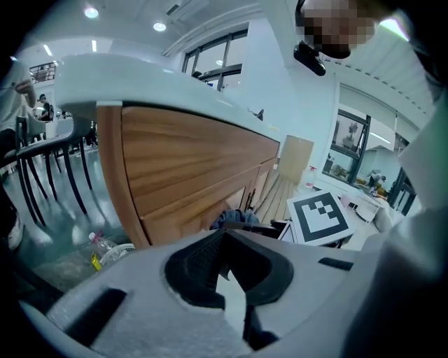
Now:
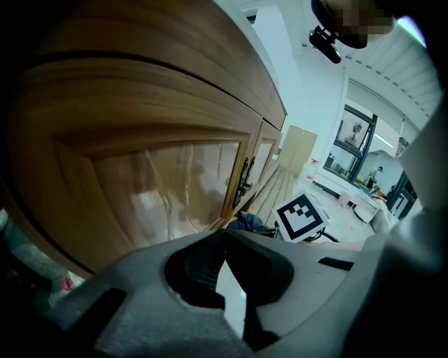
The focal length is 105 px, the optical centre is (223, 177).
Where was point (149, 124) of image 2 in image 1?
[210, 205]
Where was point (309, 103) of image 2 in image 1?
[304, 113]
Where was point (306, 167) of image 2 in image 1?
[305, 174]
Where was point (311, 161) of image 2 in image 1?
[310, 168]
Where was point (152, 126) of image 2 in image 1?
[211, 206]
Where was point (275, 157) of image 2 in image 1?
[275, 167]
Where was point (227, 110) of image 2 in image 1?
[239, 180]
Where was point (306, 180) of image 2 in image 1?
[306, 186]
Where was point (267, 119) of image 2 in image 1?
[263, 161]
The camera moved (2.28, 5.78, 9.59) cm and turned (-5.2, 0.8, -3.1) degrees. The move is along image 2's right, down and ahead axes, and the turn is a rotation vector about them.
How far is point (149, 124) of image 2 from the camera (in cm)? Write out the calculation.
In image 1: (210, 205)
Lens distortion: too large to triangulate
Depth ≈ 5.2 cm
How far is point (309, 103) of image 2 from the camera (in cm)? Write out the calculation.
In image 1: (304, 113)
Lens distortion: too large to triangulate
Depth ≈ 149.7 cm
